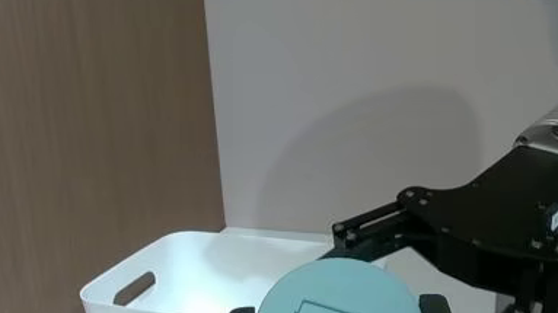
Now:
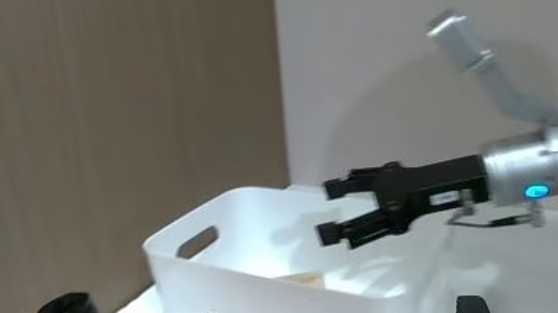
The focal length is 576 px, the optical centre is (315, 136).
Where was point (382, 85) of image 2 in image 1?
[314, 128]
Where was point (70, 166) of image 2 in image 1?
[2, 216]
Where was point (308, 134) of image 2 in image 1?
[243, 177]
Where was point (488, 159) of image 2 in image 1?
moved
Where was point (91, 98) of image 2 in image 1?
[25, 146]
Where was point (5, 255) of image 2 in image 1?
out of view
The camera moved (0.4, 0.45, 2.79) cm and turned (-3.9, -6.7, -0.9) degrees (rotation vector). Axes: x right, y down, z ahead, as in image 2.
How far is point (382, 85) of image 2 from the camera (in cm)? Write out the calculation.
Same point in image 1: (314, 128)
Lens distortion: small
Corrected for the turn = (314, 128) rotated by (3.9, 6.7, 0.9) degrees = (382, 89)
Disparity in y = 89 − 85 = 4 px, too small to triangulate
Depth by eye ≈ 92.8 cm
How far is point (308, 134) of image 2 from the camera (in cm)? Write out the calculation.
Same point in image 1: (243, 177)
Lens distortion: small
Corrected for the turn = (243, 177) rotated by (3.9, 6.7, 0.9) degrees = (311, 137)
Disparity in x = 311 − 308 = 3 px, too small to triangulate
Depth by eye ≈ 101.6 cm
